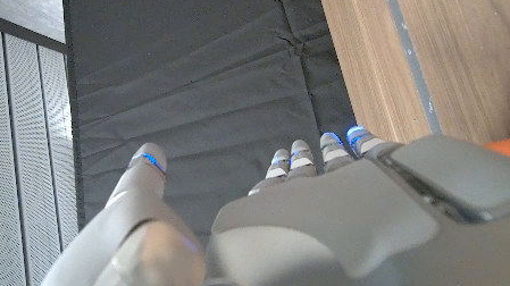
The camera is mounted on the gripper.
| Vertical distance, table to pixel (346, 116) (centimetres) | 0.0 |
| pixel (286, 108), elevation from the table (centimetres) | 12.0 |
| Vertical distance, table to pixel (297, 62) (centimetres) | 6.7 |
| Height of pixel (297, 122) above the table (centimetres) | 10.2 |
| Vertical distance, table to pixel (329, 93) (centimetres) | 1.9 |
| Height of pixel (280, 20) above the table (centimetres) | 8.1 |
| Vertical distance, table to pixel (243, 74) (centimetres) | 20.5 |
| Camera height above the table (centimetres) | 12.4 |
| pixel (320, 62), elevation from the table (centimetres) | 1.9 |
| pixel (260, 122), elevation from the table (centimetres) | 19.0 |
